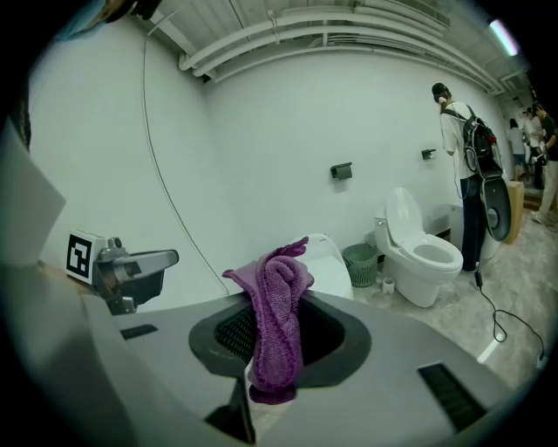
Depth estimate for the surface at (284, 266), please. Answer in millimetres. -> 98 mm.
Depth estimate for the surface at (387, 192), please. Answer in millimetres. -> 1104 mm.
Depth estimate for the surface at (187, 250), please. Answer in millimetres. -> 707 mm.
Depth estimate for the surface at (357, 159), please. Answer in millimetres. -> 1082 mm.
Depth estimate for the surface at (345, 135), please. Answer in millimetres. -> 1046 mm.
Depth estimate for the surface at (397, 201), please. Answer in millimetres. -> 828 mm.
